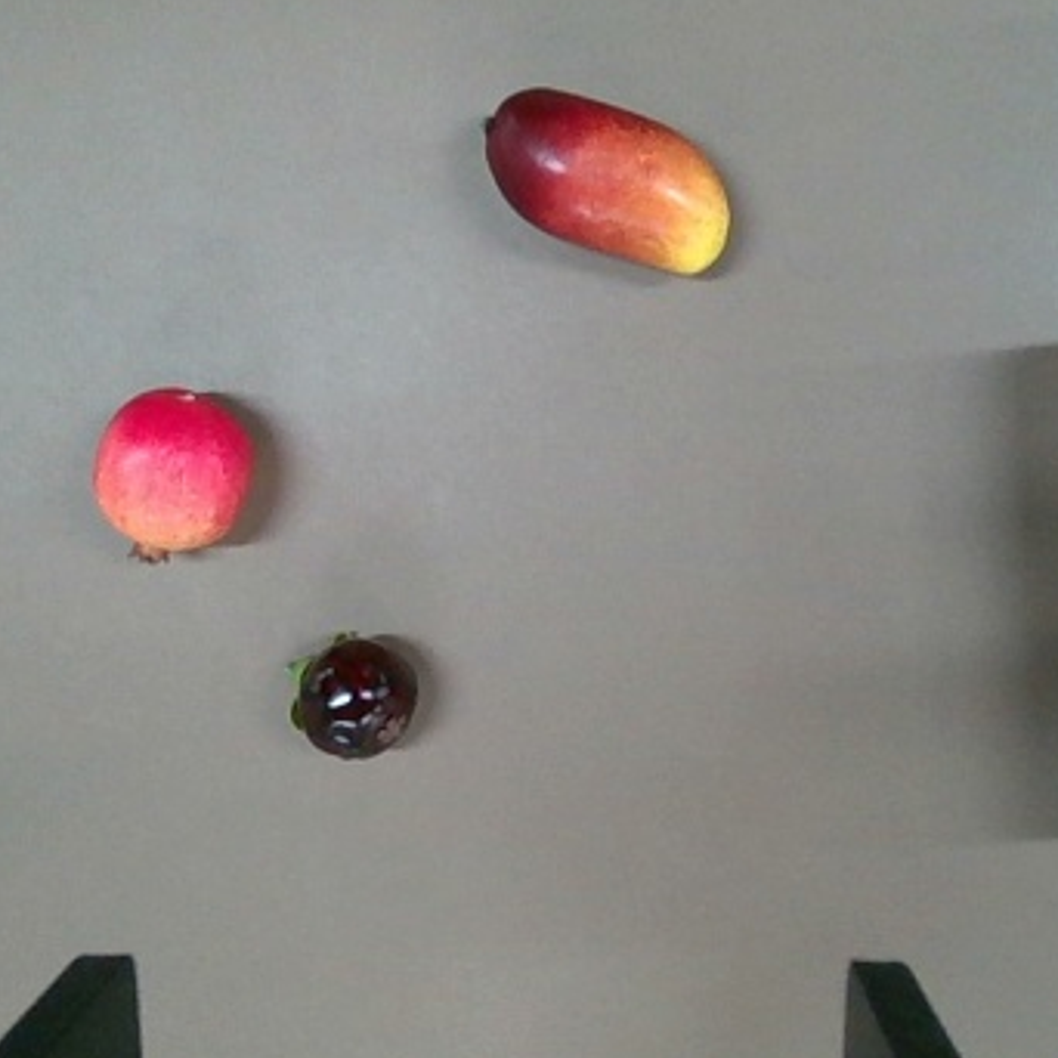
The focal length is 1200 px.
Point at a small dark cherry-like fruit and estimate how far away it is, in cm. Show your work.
Location: (354, 688)
Endpoints: (354, 635), (354, 756)
Size in the image = 756 - 635 = 121 px
True size ~ 6.0 cm
Distance from the camera = focal length * true size / size in the image = 1200 * 6.0 / 121 = 59.5 cm
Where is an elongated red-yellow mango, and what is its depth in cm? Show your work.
Location: (595, 171)
Endpoints: (488, 139), (728, 219)
Size in the image = sqrt((728 - 488)**2 + (219 - 139)**2) = 253 px
True size ~ 11.7 cm
Distance from the camera = focal length * true size / size in the image = 1200 * 11.7 / 253 = 55.5 cm
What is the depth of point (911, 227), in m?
0.58
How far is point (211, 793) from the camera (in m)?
0.66
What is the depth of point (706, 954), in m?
0.65
